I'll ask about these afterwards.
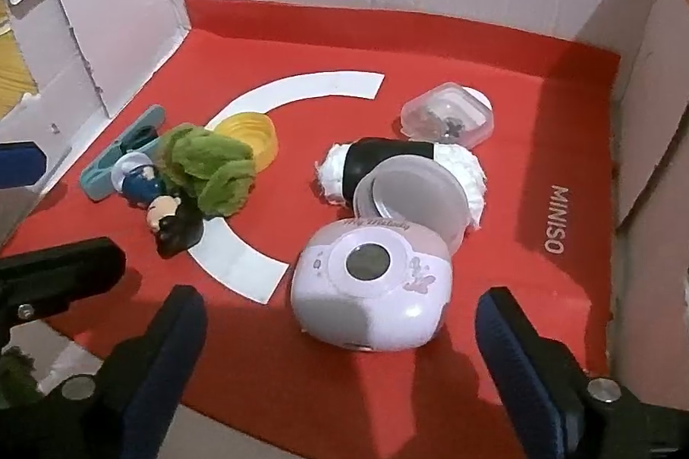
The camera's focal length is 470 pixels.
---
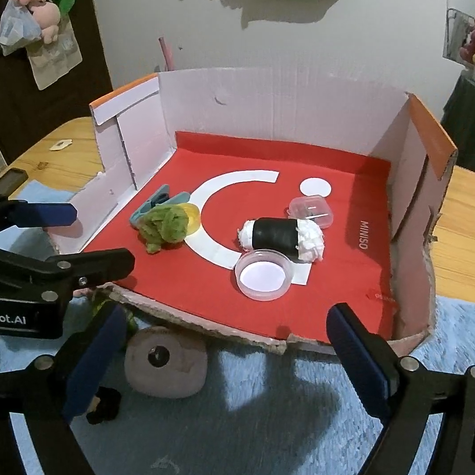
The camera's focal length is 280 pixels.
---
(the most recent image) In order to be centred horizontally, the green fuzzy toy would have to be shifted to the right.
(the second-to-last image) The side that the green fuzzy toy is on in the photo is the left.
